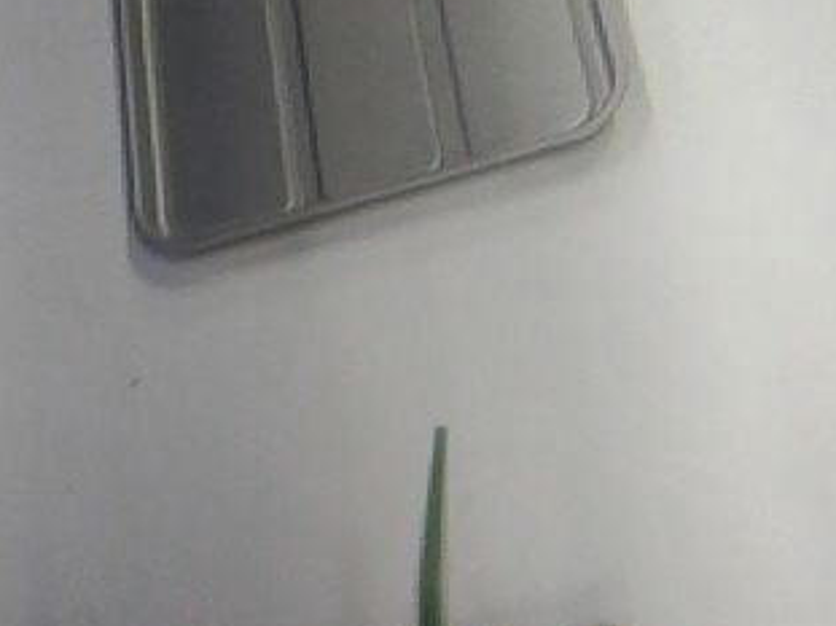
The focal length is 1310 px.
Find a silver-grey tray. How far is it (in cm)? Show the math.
Location: (353, 25)
Endpoints: (122, 53), (615, 15)
Size in pixels = sqrt((615 - 122)**2 + (53 - 15)**2) = 494 px
Physical size ~ 15.1 cm
Distance from the camera = focal length * physical size / size in pixels = 1310 * 15.1 / 494 = 40.0 cm
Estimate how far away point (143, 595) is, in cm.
34.8
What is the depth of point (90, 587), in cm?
35.3
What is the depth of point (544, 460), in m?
0.336
